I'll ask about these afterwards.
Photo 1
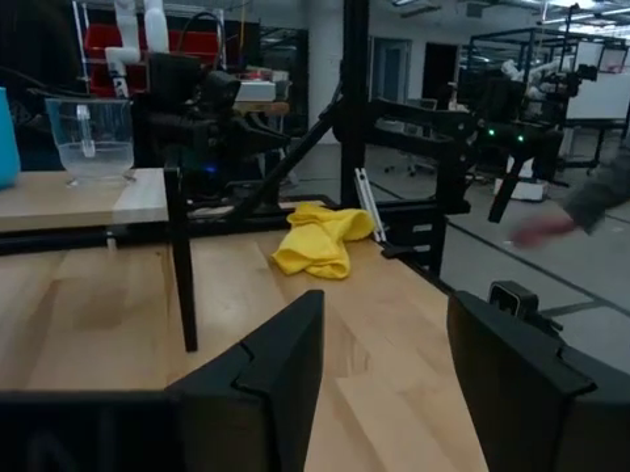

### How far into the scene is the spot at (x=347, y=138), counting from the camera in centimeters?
About 78.6 centimetres.

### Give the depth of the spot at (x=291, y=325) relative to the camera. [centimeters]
About 8.3 centimetres.

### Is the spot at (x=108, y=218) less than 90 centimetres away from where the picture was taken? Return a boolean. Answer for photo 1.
True

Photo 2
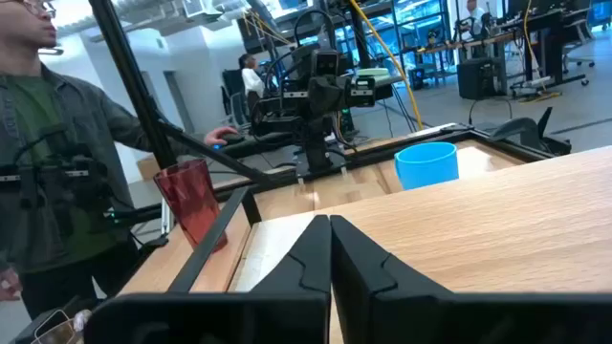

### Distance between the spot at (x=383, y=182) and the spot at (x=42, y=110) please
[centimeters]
About 80.8 centimetres.

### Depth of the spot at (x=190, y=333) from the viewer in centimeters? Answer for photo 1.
About 42.5 centimetres.

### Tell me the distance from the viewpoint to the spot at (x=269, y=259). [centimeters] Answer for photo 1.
About 64.8 centimetres.

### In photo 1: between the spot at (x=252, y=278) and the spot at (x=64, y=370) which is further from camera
The spot at (x=252, y=278).

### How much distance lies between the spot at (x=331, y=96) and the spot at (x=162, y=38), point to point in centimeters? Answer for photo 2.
About 478.3 centimetres.

